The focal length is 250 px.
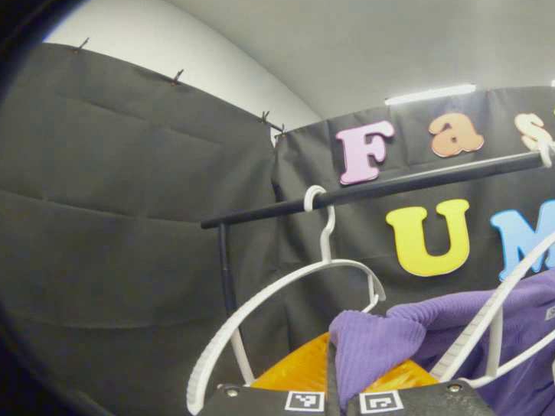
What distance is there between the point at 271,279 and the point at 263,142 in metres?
0.827

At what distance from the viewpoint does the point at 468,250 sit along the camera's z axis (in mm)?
641

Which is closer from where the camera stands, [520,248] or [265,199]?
[520,248]

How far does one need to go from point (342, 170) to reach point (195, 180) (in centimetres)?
63.9

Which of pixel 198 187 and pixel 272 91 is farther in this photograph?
pixel 272 91

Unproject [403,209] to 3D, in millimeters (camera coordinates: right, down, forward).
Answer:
(461, 9, 820)

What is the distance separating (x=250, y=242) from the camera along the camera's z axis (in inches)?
39.31

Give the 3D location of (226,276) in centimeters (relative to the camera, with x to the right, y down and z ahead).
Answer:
(-8.4, 12.1, 37.1)

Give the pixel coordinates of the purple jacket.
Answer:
[535, 326]

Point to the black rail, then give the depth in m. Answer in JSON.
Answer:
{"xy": [429, 177], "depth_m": 0.194}

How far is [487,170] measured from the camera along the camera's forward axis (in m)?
0.158

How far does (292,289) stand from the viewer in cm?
95.7

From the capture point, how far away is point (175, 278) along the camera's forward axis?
764 millimetres

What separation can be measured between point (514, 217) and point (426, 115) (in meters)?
0.650

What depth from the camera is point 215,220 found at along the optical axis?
15.55 inches

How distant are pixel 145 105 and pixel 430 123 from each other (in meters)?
1.238

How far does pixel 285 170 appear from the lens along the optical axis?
4.056ft

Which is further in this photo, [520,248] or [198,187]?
[198,187]

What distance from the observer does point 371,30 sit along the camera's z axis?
1.513 metres
